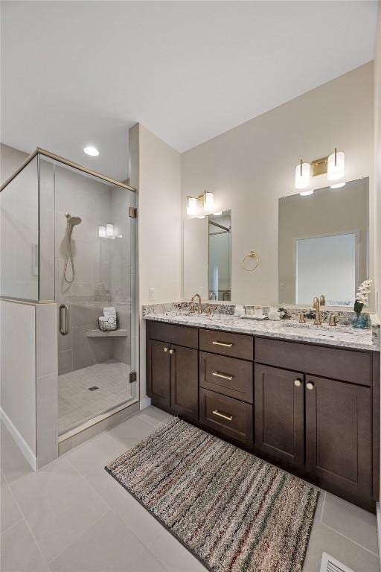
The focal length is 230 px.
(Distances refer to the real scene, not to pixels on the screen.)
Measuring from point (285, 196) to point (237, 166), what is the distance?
2.05ft

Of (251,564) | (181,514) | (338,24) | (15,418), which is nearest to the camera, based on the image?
(251,564)

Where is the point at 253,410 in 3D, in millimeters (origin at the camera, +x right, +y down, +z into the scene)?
(416, 820, 1526)

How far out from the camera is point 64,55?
1.55 metres

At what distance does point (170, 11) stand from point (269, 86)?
90 centimetres

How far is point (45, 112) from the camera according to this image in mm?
2039

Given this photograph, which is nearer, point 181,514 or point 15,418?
point 181,514

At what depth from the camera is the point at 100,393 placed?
2.01 m

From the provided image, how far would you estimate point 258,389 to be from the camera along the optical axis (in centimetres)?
150

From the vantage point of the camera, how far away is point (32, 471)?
1456mm

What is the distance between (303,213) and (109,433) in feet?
7.78

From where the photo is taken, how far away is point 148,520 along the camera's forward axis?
1.16 metres

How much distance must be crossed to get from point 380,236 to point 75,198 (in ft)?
6.88

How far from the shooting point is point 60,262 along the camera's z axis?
1762mm

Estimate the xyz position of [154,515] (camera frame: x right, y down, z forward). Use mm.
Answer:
(-183, 1163, 1172)

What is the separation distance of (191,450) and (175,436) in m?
0.20

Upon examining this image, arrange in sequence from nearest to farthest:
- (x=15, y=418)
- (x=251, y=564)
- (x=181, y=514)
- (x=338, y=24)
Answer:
(x=251, y=564), (x=181, y=514), (x=338, y=24), (x=15, y=418)

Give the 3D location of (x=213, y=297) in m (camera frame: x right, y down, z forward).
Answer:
(0.24, 0.12, 2.46)

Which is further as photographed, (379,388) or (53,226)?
(53,226)

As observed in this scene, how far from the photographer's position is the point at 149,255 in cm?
230

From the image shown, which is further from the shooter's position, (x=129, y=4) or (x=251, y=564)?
(x=129, y=4)

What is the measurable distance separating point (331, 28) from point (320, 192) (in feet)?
3.11

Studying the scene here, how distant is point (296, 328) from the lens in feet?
5.39
